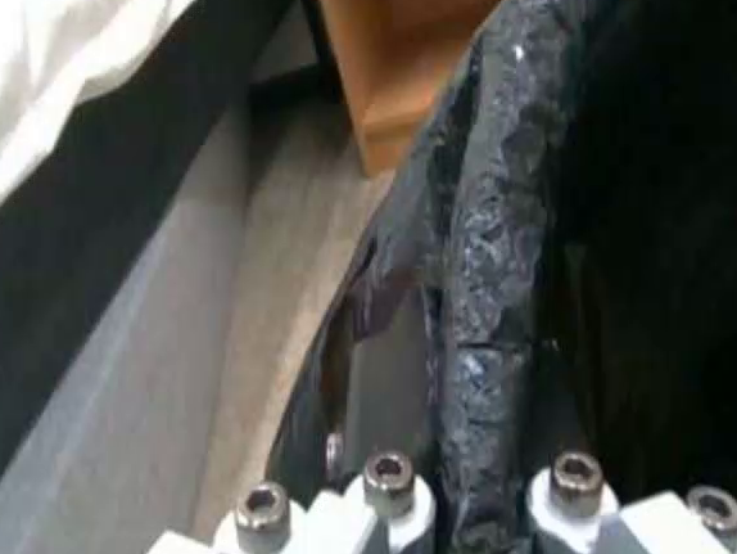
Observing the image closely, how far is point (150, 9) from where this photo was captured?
54.6 centimetres

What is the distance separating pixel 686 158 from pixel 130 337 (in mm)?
477

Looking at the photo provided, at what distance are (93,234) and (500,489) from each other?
1.643ft

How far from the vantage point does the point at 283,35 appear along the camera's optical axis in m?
1.23

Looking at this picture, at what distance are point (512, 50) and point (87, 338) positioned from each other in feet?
1.58

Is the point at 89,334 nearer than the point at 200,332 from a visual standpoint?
Yes

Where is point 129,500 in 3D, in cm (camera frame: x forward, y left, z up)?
(50.4, 19.2, -13.5)

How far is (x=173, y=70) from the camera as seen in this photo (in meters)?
0.65

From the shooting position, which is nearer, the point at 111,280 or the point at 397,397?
the point at 397,397

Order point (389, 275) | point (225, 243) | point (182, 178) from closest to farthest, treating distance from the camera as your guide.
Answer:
point (389, 275)
point (182, 178)
point (225, 243)

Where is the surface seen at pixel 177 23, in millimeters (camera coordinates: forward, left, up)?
(650, 191, 190)

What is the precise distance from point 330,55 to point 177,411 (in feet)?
2.40

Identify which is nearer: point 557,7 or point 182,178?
point 557,7

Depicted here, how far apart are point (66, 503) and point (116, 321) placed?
0.13 m

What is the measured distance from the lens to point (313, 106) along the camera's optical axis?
121.6cm

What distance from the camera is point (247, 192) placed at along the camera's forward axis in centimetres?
106.2

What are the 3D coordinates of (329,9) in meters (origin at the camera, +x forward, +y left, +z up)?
(0.865, 0.051, 0.270)

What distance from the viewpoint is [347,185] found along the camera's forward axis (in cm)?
96.9

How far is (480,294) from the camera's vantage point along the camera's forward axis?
3.92 inches

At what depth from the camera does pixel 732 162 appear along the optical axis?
0.17 meters

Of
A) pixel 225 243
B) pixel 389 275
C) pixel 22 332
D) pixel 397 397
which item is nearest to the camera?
pixel 397 397

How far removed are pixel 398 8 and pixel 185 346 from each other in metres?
0.69

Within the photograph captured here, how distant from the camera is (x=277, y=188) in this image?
1.04m
